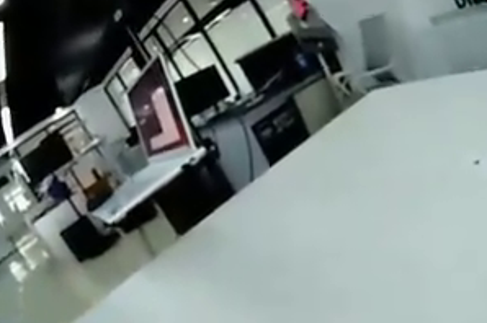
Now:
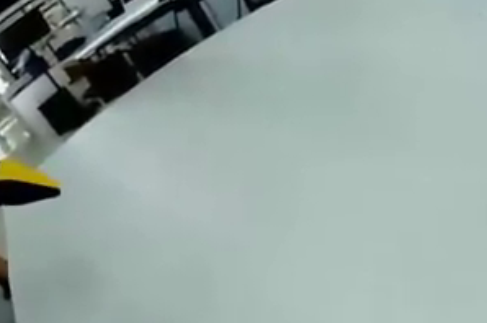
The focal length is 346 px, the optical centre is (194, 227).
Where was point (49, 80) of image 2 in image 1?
[71, 207]
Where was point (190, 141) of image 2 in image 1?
[214, 320]
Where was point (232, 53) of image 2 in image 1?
[245, 221]
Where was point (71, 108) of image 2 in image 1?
[91, 236]
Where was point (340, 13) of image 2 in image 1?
[338, 179]
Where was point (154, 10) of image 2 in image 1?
[177, 176]
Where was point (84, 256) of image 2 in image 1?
out of view
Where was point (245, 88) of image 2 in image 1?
[258, 270]
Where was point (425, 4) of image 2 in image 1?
[411, 160]
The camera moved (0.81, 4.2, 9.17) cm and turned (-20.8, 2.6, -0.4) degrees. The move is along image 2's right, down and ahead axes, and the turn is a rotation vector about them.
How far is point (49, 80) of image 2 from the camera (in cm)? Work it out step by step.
Match in image 1: (71, 207)
Lens distortion: too large to triangulate
Estimated depth ~ 313.6 cm
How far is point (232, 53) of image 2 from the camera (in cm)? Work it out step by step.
Match in image 1: (245, 221)
Lens distortion: too large to triangulate
Estimated depth ~ 44.8 cm
